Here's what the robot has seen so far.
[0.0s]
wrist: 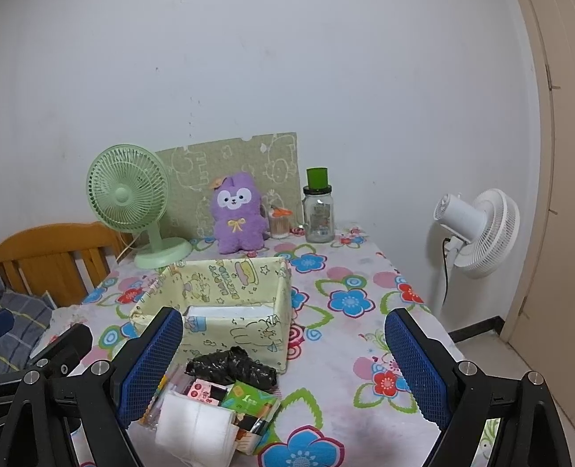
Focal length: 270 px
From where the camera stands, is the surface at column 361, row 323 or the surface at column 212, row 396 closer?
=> the surface at column 212, row 396
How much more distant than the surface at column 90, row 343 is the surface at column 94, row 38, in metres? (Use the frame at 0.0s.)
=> 0.418 meters
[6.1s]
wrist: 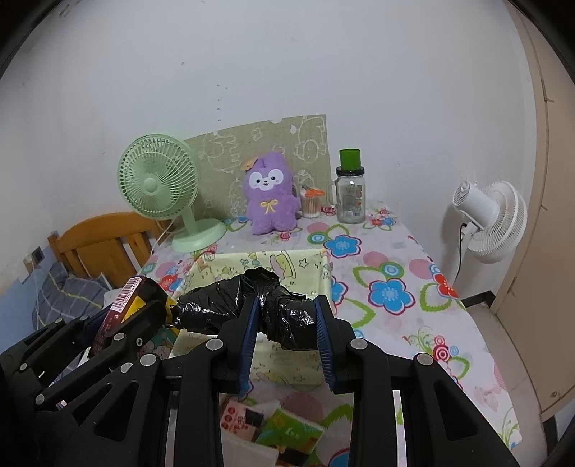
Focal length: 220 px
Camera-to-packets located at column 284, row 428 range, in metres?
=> 0.155 meters
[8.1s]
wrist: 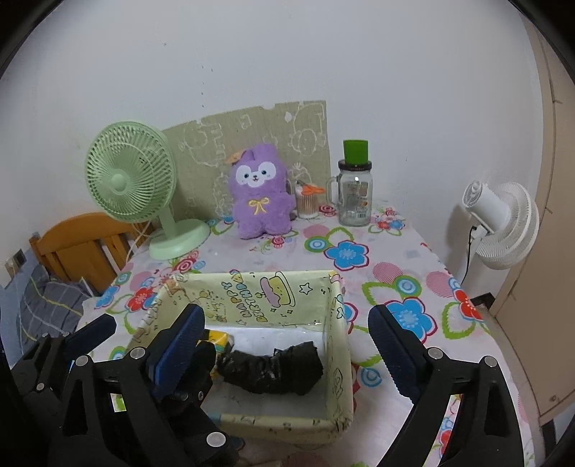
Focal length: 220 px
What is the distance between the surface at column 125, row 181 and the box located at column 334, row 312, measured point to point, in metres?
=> 0.394 meters
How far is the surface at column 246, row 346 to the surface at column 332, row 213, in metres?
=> 0.390 meters
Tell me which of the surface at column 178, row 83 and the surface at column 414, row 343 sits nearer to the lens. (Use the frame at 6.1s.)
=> the surface at column 414, row 343
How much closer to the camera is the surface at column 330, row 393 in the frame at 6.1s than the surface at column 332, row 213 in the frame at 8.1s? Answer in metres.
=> 0.326 meters
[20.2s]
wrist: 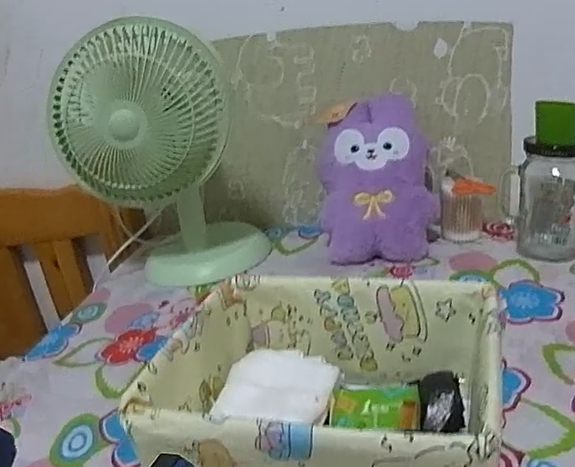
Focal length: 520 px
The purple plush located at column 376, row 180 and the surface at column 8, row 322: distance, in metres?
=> 0.794 meters
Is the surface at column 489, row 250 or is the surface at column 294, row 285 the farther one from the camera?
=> the surface at column 489, row 250
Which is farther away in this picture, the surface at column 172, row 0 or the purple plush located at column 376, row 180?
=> the surface at column 172, row 0
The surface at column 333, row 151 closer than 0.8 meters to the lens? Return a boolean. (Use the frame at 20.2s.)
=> true
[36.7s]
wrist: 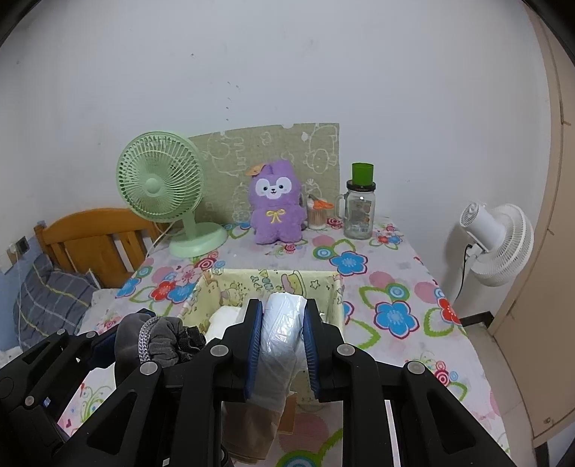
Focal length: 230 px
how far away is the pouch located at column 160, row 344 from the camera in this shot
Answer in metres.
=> 0.086 meters
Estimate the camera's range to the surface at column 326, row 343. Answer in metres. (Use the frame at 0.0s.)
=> 0.361 meters
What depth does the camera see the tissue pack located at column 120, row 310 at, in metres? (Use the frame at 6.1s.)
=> 0.107 meters
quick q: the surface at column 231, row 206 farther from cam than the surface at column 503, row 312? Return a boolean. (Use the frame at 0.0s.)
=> false
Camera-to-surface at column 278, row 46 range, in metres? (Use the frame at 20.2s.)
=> 0.679 meters
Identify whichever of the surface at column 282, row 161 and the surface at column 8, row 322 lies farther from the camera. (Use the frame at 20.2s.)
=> the surface at column 8, row 322
